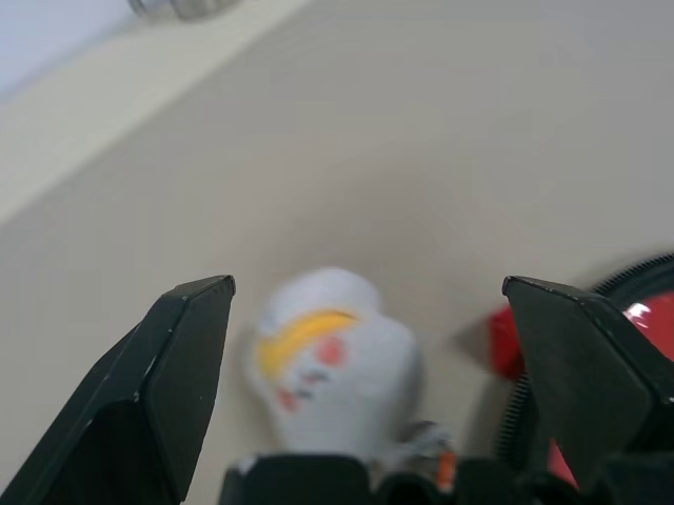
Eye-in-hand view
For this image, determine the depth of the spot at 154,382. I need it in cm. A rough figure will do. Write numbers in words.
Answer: six centimetres
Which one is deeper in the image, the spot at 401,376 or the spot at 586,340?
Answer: the spot at 401,376
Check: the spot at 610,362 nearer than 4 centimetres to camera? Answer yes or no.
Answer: no
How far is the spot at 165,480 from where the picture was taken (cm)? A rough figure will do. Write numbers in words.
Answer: six centimetres
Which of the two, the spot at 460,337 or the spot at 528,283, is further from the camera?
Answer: the spot at 460,337
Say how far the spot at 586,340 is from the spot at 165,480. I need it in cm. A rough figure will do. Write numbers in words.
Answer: seven centimetres
